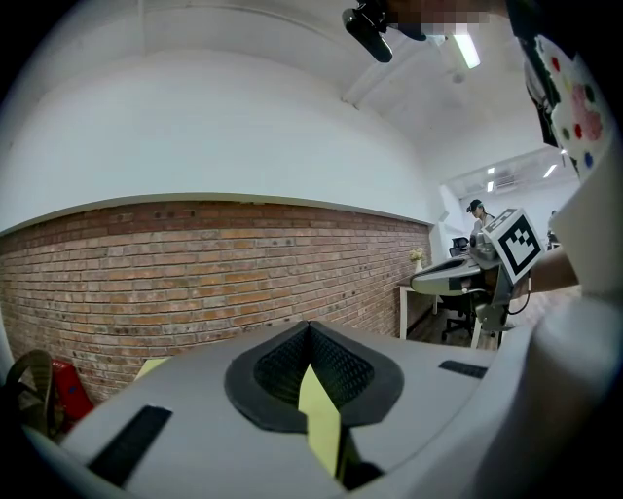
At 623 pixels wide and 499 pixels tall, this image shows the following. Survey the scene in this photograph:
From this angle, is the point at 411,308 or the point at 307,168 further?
the point at 411,308

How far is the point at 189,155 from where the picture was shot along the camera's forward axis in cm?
52.3

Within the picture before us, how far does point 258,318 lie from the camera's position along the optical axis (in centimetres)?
75.5

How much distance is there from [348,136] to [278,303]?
148.3 centimetres

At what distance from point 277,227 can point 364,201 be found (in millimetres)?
716

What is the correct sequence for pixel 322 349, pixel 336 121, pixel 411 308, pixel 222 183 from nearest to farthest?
1. pixel 322 349
2. pixel 222 183
3. pixel 336 121
4. pixel 411 308

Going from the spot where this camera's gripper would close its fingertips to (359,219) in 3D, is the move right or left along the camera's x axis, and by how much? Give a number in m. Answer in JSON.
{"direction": "right", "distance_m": 0.439}

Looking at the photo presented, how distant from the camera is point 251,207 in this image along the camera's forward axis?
2.636 feet

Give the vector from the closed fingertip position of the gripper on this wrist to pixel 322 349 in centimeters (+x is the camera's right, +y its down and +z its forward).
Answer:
(0.1, 1.2, -2.4)

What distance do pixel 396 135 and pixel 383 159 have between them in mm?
1066

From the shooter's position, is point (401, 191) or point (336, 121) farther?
point (401, 191)

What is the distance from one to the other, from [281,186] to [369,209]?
729 millimetres

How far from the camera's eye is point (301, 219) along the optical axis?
3.124ft

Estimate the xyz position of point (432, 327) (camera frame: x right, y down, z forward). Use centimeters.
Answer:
(179.3, 112.2, 160.0)

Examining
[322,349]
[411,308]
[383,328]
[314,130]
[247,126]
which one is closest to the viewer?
[322,349]

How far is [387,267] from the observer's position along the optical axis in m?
1.375

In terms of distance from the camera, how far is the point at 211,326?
63.1 cm

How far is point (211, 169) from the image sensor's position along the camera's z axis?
580 millimetres

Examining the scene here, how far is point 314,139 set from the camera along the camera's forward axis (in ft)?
2.986

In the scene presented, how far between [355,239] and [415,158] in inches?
89.66

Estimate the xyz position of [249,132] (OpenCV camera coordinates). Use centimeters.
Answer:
(-34.2, -68.8, 68.0)

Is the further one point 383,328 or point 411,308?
point 411,308

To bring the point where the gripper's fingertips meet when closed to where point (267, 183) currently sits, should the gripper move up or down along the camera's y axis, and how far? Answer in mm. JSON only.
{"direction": "up", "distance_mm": 406}

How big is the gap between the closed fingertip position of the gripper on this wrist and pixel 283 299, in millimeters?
783

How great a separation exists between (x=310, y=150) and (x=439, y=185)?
97.95 inches

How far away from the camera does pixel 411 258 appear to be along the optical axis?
4.418 feet

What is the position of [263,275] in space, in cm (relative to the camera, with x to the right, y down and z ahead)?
(-25.6, 14.0, 79.8)
